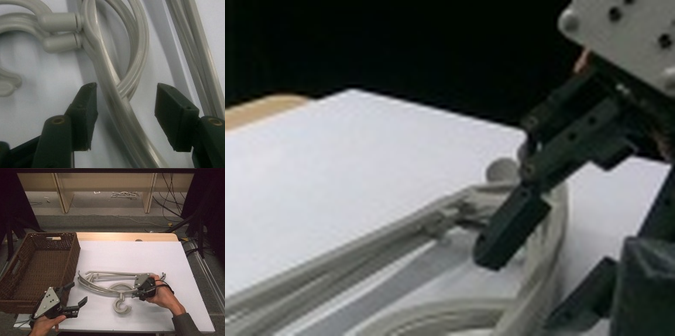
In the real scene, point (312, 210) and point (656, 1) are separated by 268 millimetres, point to point.
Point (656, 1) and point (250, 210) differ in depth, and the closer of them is point (656, 1).
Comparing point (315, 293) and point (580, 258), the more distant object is point (580, 258).
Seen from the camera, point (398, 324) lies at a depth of 330 millimetres.
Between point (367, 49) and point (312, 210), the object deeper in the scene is point (367, 49).
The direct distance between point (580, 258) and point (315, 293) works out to 170 millimetres.
